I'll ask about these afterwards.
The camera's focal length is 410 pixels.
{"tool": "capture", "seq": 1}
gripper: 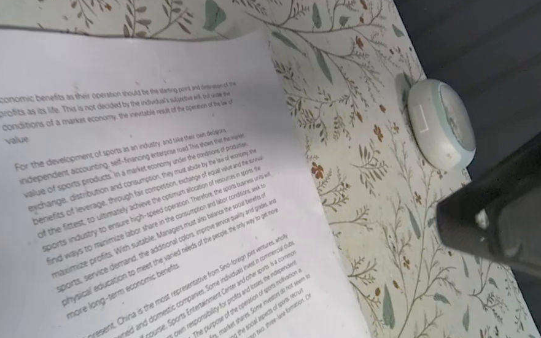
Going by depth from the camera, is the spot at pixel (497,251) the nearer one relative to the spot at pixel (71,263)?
yes
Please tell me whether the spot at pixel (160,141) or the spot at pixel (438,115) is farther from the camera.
the spot at pixel (438,115)
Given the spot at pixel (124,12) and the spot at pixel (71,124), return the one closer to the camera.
the spot at pixel (71,124)
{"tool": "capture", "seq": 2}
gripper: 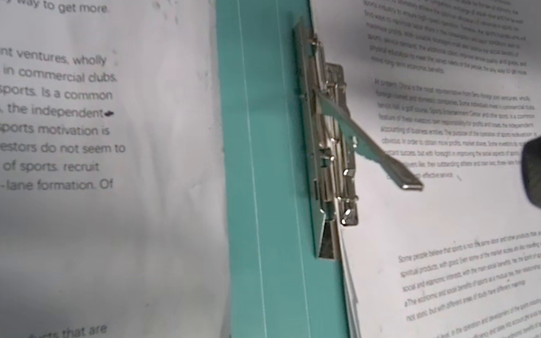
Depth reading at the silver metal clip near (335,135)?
18.2 cm
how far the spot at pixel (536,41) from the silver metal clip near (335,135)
21.7 cm
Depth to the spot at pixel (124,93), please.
13.5 cm
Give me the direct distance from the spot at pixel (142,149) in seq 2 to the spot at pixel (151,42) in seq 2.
3.4 cm
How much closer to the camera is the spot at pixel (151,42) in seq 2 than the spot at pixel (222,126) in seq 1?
12.3 cm
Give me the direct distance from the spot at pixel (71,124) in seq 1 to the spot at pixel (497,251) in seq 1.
17.7 cm
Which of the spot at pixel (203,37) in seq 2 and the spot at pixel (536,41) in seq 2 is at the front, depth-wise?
the spot at pixel (203,37) in seq 2
